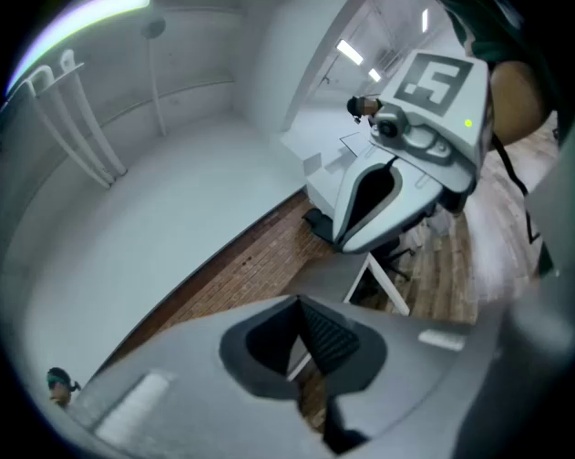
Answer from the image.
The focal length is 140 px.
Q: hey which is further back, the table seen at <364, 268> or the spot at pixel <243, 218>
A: The spot at pixel <243, 218>
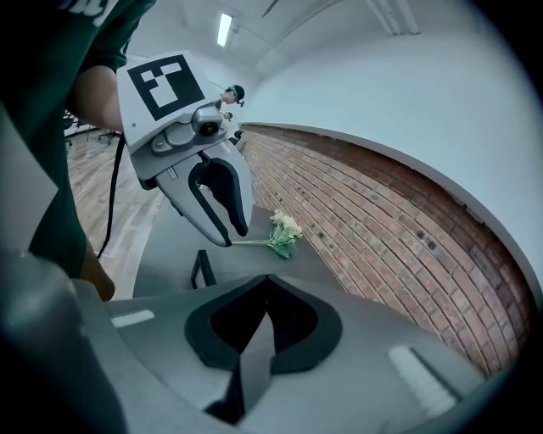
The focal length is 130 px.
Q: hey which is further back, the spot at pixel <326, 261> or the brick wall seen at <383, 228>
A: The spot at pixel <326, 261>
